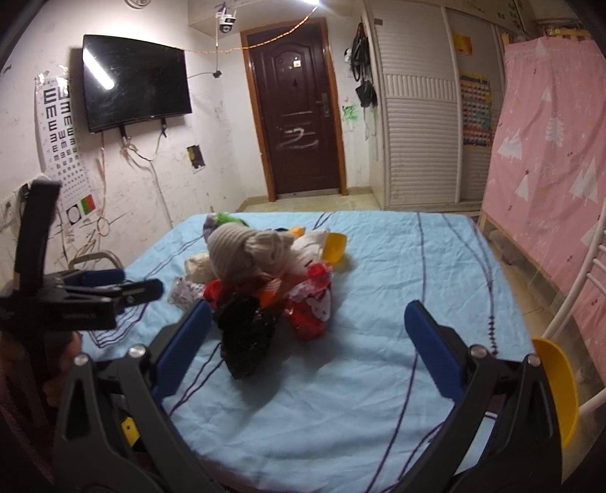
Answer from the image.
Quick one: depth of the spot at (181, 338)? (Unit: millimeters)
77mm.
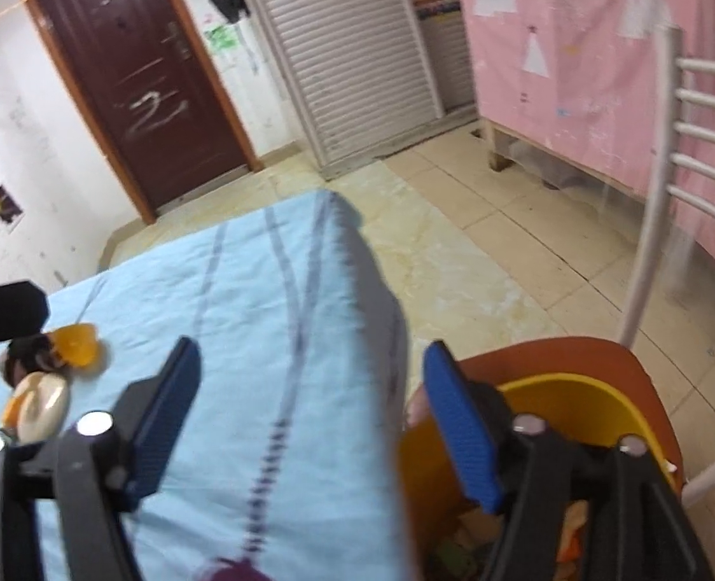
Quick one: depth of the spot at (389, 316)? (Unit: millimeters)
386mm.
